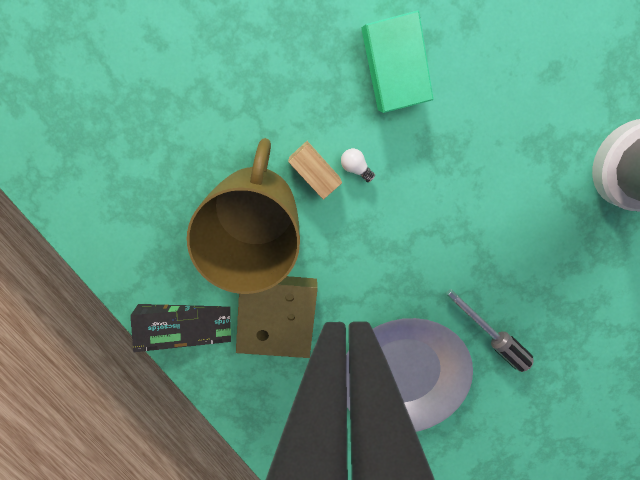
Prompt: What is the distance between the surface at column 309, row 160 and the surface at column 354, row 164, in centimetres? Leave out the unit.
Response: 4.3

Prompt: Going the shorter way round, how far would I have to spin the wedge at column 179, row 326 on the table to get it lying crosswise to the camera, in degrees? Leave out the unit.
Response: 3

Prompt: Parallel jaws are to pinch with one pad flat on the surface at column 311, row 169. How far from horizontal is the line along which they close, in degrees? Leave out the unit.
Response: 90

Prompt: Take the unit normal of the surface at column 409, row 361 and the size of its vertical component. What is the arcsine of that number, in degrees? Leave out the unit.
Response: 90

